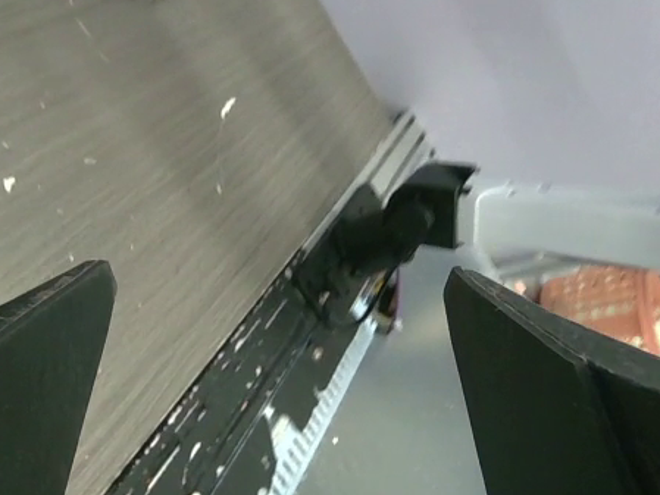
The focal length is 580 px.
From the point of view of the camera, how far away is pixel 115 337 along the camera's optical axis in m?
0.39

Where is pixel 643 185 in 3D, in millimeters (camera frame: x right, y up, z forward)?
(416, 84, 794)

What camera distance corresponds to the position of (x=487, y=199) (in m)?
0.51

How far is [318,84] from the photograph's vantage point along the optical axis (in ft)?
2.22

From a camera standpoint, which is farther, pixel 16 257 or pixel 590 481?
pixel 16 257

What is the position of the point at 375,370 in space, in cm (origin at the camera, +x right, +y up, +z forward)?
(4.6, -12.7, 61.4)

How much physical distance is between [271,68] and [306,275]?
231 millimetres

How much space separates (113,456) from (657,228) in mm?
421

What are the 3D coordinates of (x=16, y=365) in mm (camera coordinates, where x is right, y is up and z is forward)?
(-52, -20, 94)

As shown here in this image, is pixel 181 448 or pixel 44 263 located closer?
pixel 44 263

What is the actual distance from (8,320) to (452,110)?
0.79 meters

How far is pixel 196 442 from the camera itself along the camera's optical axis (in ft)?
1.38

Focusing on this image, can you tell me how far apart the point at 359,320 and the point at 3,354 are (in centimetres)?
53.0

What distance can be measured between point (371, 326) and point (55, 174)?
36.4 centimetres

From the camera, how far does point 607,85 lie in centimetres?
73.1

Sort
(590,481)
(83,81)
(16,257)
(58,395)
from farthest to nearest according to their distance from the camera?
(83,81) > (16,257) > (58,395) > (590,481)

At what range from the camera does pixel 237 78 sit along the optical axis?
1.842ft

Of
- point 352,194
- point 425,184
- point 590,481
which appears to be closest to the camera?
point 590,481

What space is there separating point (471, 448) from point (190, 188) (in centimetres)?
47.4

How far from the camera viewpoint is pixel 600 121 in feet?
2.50

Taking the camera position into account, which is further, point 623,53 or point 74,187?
point 623,53

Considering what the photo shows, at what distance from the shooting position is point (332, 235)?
0.60 m

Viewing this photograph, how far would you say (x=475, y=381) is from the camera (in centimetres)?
13.0
